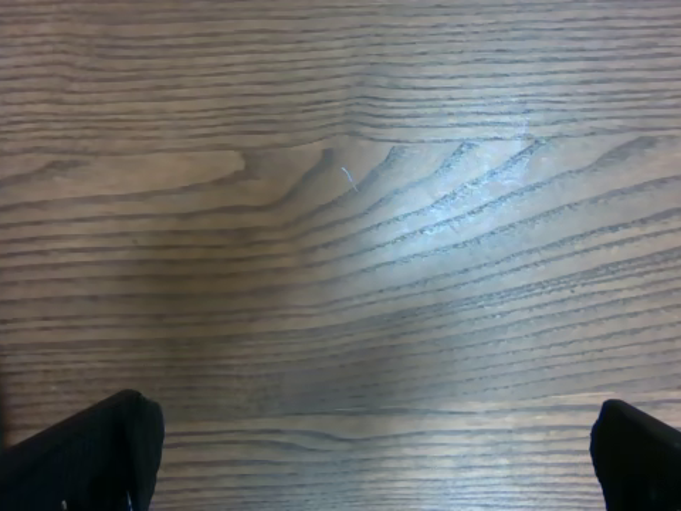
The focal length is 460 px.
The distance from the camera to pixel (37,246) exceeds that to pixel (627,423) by 13.5 cm.
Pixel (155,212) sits 21.2 cm from the camera.
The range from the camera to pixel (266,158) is 20.7 cm.
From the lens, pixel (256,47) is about 20.4 cm away.
